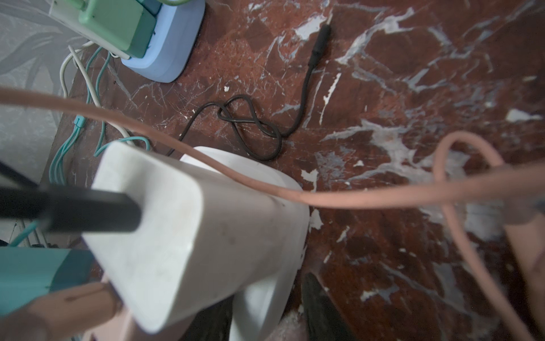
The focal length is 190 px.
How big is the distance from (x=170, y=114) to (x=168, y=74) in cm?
3.8

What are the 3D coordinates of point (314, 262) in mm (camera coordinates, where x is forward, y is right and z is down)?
(108, 28, 48)

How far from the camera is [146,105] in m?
0.238

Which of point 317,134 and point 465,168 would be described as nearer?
point 465,168

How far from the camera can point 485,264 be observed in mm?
76

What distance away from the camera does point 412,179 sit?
92 millimetres

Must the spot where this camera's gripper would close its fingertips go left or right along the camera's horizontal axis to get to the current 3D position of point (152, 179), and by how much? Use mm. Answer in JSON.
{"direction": "left", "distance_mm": 27}

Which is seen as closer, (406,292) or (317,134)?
(406,292)

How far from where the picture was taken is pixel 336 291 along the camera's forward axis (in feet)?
0.329

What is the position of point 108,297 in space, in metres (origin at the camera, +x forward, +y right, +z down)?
(0.061, -0.050, 0.038)

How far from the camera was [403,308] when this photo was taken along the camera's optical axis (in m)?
0.086

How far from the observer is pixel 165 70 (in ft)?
0.643

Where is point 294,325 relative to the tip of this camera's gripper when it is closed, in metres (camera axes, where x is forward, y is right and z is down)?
(0.014, 0.017, 0.030)

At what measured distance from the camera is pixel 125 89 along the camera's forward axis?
279 mm

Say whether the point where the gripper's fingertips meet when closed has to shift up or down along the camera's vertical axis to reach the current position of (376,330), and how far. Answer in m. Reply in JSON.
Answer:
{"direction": "down", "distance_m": 0.019}

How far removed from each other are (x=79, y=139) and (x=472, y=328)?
19.85 inches

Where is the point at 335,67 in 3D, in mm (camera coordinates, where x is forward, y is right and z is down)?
(122, 44, -62)

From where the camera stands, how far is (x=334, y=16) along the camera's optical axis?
0.128 meters

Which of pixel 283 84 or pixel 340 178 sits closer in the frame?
pixel 340 178

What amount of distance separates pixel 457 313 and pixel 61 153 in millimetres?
536

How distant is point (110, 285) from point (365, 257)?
10.7 centimetres

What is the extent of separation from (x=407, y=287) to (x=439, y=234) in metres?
0.027

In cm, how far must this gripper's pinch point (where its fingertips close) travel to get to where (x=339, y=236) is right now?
4.6

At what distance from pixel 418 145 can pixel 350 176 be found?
34 mm

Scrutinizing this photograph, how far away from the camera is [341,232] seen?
0.104 m

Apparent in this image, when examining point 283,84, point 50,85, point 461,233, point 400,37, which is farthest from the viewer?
point 50,85

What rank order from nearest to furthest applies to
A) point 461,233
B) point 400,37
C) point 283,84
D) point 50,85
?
point 461,233 < point 400,37 < point 283,84 < point 50,85
